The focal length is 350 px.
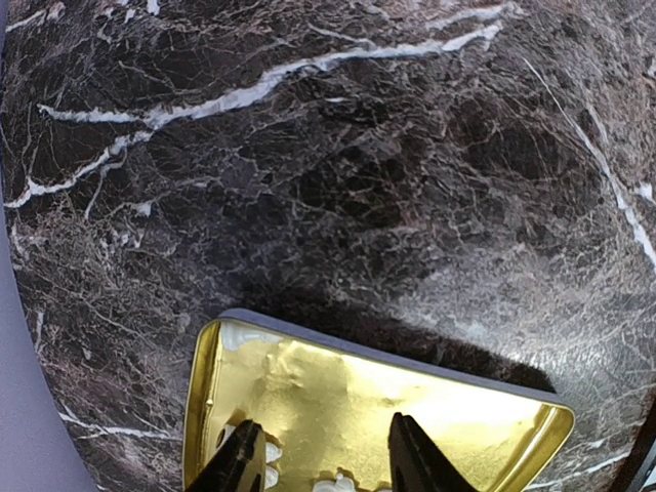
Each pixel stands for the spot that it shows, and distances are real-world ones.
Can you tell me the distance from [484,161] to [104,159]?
6.47 inches

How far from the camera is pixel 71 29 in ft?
0.424

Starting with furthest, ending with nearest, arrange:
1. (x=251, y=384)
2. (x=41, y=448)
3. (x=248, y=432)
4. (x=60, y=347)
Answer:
(x=41, y=448)
(x=60, y=347)
(x=251, y=384)
(x=248, y=432)

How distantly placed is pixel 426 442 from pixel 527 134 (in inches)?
4.30

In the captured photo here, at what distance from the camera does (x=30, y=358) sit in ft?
0.628

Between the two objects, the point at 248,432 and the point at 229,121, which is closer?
the point at 248,432

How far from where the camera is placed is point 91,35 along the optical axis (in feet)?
0.421

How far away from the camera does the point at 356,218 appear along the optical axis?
12.9 centimetres

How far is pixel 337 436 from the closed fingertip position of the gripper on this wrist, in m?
0.071

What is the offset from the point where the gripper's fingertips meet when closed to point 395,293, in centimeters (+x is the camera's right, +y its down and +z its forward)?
(2.7, -3.6, 4.1)

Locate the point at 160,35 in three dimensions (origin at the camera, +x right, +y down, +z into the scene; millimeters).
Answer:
(-69, -92, 124)

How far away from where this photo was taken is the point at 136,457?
191 mm

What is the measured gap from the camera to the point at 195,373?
0.457ft

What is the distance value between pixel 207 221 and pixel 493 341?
0.129 metres

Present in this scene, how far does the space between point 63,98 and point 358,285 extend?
17.5 cm

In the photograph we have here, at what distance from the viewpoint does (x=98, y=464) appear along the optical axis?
0.207m

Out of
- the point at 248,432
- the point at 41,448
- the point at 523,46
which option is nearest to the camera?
the point at 248,432

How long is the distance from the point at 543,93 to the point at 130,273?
0.640 ft

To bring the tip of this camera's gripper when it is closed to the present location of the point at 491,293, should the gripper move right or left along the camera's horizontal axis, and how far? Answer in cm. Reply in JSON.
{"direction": "right", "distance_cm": 6.6}

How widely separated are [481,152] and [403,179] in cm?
3.1

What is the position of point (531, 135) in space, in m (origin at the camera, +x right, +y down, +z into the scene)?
(0.079, -0.041, 0.110)

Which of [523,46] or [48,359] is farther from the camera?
[48,359]

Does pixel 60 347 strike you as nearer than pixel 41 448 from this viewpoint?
Yes

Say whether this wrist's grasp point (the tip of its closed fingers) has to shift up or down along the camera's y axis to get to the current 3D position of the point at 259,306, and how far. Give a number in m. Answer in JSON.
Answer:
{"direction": "up", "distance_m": 0.029}

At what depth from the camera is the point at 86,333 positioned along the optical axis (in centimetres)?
16.9

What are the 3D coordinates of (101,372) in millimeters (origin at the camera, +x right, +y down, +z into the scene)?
(-131, 75, 175)

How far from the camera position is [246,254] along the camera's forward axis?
0.140 meters
